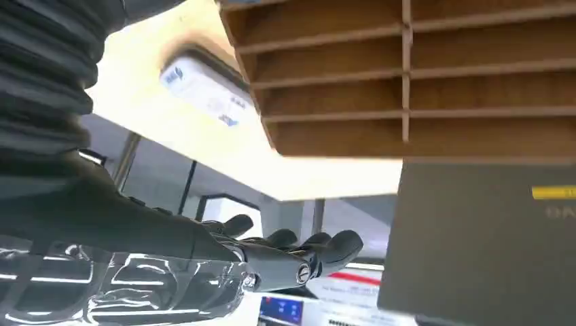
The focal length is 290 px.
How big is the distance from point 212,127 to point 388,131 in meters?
0.357

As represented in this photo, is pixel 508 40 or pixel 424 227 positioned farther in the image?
pixel 424 227

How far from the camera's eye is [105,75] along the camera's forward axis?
15.92 inches

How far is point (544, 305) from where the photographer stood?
0.233 m

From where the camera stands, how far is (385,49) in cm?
17.5

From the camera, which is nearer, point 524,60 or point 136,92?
point 524,60

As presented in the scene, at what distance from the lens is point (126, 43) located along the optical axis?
1.114ft

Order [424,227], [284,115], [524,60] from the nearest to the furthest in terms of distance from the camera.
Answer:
1. [524,60]
2. [284,115]
3. [424,227]

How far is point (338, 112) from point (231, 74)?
19.7 cm

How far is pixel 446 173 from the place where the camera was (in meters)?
0.356

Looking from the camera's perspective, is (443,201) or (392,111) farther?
(443,201)

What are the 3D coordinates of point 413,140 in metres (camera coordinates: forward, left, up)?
(0.203, -0.087, 0.017)

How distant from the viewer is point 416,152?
198mm

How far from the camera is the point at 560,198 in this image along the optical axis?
27.6 centimetres

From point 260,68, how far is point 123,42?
23.3 centimetres

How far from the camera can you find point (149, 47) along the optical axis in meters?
0.340

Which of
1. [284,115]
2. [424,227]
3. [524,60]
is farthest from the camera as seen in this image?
[424,227]

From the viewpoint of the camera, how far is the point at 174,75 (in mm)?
338

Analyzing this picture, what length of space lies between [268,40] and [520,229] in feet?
0.940

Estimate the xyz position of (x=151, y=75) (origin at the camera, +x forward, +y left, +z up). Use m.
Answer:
(0.392, 0.184, 0.120)

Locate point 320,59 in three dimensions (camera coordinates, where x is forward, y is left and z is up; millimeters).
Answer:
(190, -21, 69)

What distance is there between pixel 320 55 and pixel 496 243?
247 millimetres

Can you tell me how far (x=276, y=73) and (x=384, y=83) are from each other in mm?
72
